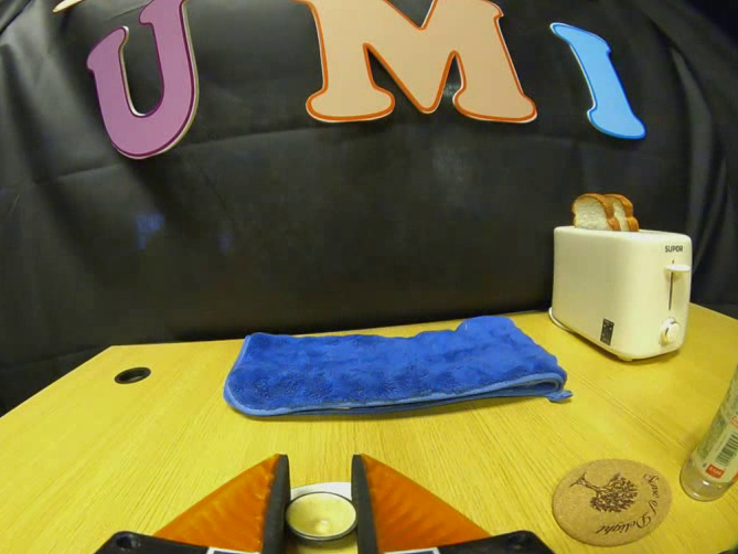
the teacup lid seen at (319,515) or pixel (49,333) farther away:
pixel (49,333)
pixel (82,393) z-depth (m):
0.325
range to pixel (239,515) (m):
0.085
pixel (376,298) depth (m):
0.517
